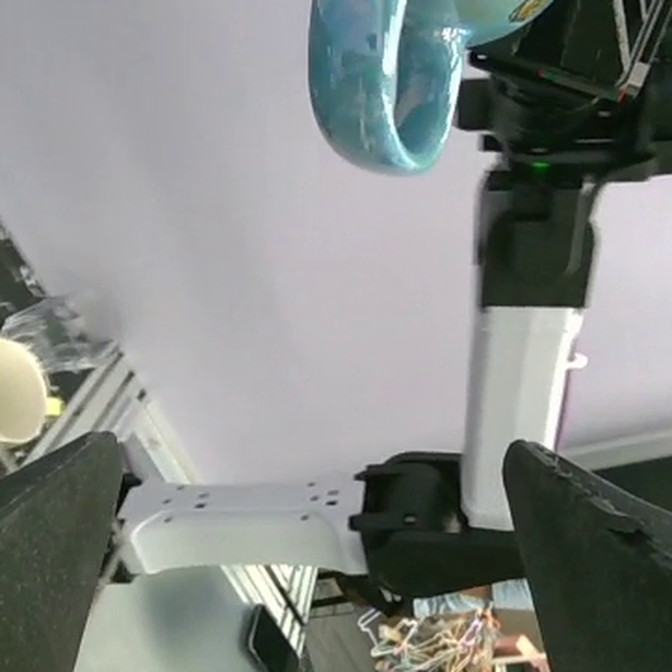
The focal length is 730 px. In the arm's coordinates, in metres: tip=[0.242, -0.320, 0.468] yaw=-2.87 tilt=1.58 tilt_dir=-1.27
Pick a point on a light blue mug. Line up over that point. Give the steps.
Light blue mug: at (394, 23)
Where the gripper would land: left of the picture
Gap right in the picture ~ -0.048 m, after correcting for the viewing angle (in raw pixels, the point is right of the landing spot)
Gap up in the picture ~ 0.064 m
Picture right, in the arm's axes = (cos(yaw), sin(yaw)) = (cos(-2.87), sin(-2.87)) = (-0.963, -0.268)
Picture up, in the arm's axes = (-sin(yaw), cos(yaw)) = (0.268, -0.963)
Move = gap right * picture right + gap up * picture up = -0.048 * (-0.963, -0.268) + 0.064 * (0.268, -0.963) = (0.063, -0.049) m
Goal = tip + move = (0.242, -0.320) + (0.063, -0.049) = (0.305, -0.369) m
Length of the move = sqrt(0.063**2 + (-0.049)**2) = 0.080 m
Lined up before moving (within 0.02 m)? 0.080 >= 0.02, so no
